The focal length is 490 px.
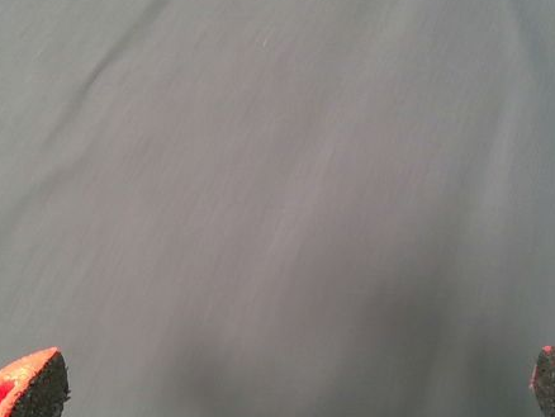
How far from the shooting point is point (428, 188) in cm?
16.3

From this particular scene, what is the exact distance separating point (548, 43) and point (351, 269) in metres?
0.094

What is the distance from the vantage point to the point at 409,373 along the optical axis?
16.3 cm

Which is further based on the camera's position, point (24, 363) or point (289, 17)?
point (289, 17)

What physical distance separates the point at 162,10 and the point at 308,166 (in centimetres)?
6.9

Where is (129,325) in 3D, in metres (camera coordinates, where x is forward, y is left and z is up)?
(0.165, 0.051, -0.041)

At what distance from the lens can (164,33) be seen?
0.536 ft

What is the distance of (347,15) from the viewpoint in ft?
0.533

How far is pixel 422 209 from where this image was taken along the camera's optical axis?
0.534ft

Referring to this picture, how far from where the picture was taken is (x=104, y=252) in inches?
6.49

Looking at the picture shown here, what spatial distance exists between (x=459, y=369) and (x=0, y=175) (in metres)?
0.169

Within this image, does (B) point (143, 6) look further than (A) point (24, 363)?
Yes

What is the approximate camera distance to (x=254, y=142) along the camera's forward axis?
164 mm

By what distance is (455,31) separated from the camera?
162 mm

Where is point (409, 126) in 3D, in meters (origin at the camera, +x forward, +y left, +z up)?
(0.163, -0.043, 0.026)

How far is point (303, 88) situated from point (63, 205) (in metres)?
0.090

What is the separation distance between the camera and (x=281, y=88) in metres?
0.163

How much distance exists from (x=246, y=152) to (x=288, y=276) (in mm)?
44

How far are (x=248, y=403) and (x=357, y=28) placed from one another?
0.130 m

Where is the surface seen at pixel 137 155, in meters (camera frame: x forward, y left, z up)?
(0.164, 0.047, 0.018)

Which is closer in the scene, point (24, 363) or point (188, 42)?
point (24, 363)
